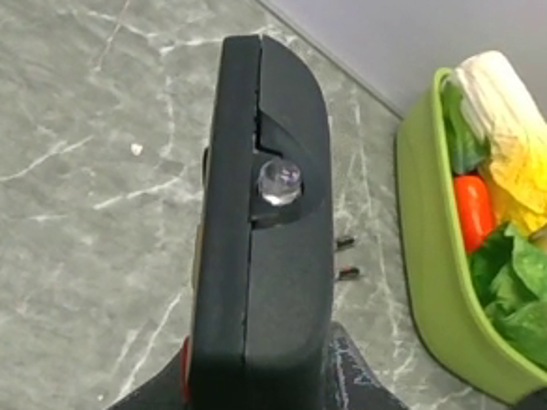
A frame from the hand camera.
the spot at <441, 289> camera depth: 61.9 cm.
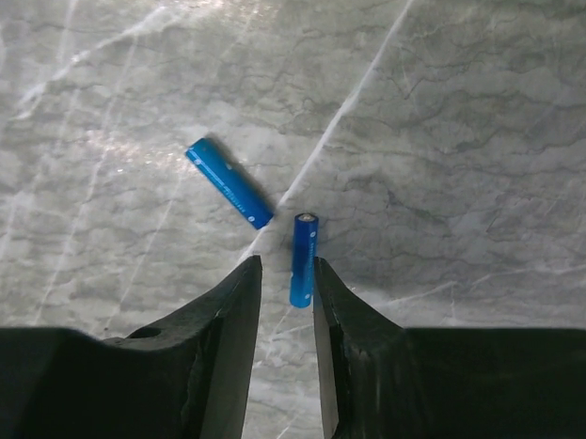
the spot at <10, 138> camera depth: 16.1 cm.
